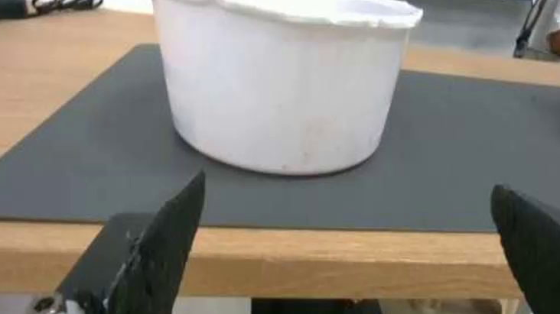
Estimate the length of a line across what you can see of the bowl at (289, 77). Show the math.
Physical span ≈ 18.3 cm
Endpoints: (162, 62), (394, 90)
Span in pixels = √((394 - 162)² + (90 - 62)²) = 234 px
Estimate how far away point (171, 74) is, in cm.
28.5
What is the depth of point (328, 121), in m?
0.284
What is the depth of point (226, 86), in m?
0.262
